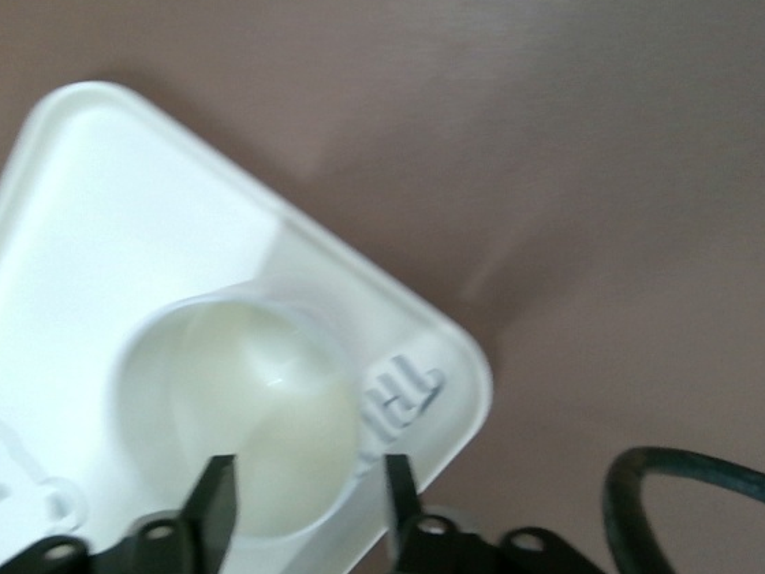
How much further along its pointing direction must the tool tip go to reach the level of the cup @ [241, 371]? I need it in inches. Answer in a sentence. In the pointing direction, the distance still to close between the jaws and the cup @ [241, 371] is 2.2 in.
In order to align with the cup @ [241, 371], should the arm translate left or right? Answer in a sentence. To line up with the cup @ [241, 371], the gripper must shift left.
